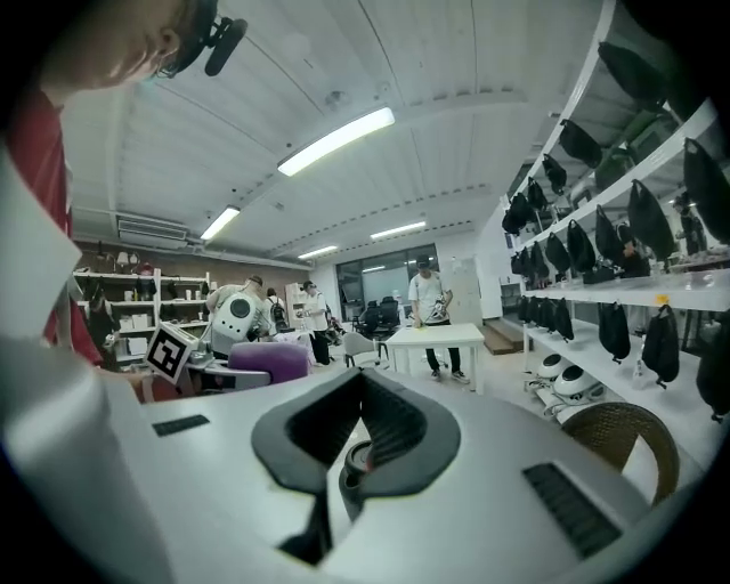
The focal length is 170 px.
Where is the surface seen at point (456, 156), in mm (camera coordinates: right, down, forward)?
(1271, -1784, 1894)

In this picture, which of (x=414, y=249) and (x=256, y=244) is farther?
(x=414, y=249)

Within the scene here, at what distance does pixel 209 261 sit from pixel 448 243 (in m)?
6.11

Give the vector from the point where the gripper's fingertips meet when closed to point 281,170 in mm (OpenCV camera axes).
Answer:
(-841, -1207, 1335)

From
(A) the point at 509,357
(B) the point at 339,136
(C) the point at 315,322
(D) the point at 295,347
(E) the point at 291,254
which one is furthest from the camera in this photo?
(E) the point at 291,254

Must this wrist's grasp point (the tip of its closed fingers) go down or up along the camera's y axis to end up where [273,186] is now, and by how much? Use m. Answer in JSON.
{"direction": "up", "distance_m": 1.336}

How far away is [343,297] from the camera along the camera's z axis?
195.82 inches

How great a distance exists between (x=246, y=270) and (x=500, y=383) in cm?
550.5

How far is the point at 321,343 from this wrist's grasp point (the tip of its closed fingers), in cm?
320.4

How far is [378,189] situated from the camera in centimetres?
265.4

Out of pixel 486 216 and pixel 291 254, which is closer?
pixel 486 216

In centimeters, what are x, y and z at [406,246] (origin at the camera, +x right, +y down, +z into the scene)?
(114.9, -106.1, 465.1)

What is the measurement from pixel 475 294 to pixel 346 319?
11.635 ft

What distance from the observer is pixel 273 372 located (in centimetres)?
24.0

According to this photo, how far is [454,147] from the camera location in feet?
5.68

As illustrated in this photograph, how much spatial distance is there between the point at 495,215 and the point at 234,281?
23.549 ft

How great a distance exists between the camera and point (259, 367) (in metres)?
0.23

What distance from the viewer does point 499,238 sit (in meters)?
3.93

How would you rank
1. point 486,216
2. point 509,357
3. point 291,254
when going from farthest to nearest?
point 291,254 > point 486,216 > point 509,357

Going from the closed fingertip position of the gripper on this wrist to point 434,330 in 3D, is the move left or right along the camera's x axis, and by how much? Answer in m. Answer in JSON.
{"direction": "right", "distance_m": 0.711}

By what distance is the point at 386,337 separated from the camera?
14.217 feet

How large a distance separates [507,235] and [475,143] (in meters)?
3.40

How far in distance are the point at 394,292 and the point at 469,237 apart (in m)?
2.63

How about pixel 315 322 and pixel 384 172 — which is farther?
pixel 315 322

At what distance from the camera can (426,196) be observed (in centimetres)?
295.5

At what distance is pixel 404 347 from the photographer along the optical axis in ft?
4.64

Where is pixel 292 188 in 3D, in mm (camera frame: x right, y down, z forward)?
(-1103, -1459, 2293)
